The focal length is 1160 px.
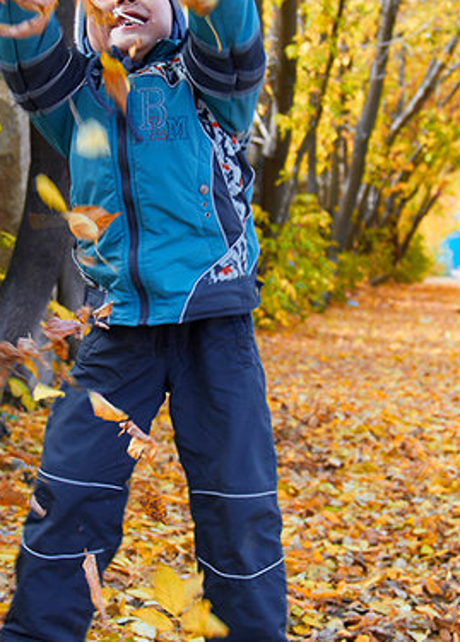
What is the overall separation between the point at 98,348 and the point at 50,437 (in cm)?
22

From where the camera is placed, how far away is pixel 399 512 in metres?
4.97

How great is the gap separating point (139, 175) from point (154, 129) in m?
0.10

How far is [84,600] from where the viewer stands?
8.17ft

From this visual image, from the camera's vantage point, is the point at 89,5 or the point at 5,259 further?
the point at 5,259

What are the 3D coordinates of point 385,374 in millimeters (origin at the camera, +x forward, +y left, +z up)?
(9617, -1262, -427)

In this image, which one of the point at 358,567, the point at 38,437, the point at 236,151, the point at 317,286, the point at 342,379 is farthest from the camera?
the point at 317,286

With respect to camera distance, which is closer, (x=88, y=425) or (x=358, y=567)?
(x=88, y=425)

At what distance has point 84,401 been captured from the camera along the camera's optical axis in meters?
2.43

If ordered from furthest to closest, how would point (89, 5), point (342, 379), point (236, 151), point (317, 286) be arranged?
point (317, 286)
point (342, 379)
point (236, 151)
point (89, 5)

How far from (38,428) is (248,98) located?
12.5 ft

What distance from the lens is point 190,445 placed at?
2.48 metres

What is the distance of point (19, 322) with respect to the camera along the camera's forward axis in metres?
5.01

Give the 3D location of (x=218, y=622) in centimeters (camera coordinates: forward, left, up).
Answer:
(247, 3, -63)

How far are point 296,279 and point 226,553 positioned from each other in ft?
33.0

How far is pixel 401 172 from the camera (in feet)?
73.7

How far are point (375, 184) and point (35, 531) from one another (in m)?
19.2

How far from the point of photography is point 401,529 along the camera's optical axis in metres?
4.69

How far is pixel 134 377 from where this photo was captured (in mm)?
2447

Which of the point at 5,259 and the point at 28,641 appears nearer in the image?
the point at 28,641

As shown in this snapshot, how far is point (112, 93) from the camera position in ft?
7.59

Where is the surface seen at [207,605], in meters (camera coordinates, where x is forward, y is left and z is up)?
(2.52, 0.05, -0.61)

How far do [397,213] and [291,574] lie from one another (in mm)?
21918
